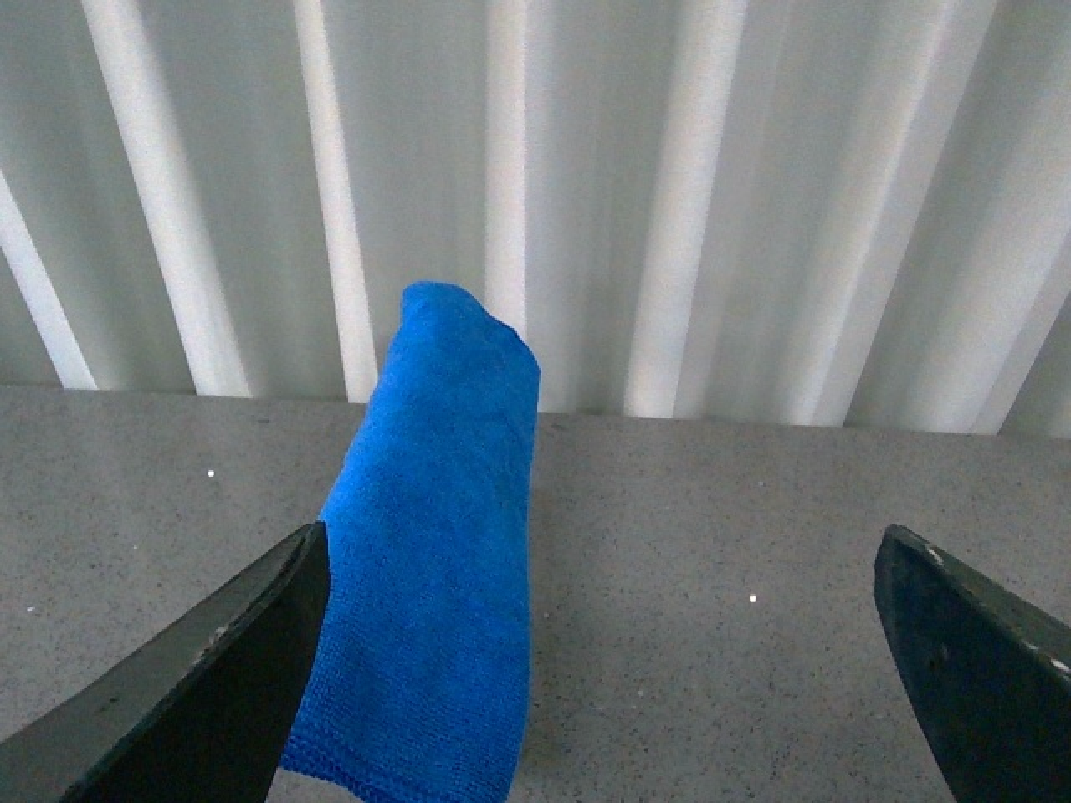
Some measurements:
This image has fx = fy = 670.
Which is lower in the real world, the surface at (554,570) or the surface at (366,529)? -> the surface at (554,570)
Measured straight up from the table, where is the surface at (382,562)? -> 14.9cm
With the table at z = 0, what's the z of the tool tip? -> 27.4cm
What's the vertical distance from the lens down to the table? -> 34.3cm
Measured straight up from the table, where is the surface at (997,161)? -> 26.4cm
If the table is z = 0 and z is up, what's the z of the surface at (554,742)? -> 0.0cm
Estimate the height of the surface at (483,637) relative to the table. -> 11.7cm
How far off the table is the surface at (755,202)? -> 21.8cm
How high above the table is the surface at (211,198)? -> 20.3cm
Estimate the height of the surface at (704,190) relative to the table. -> 23.1cm
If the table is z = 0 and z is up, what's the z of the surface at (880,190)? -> 24.0cm
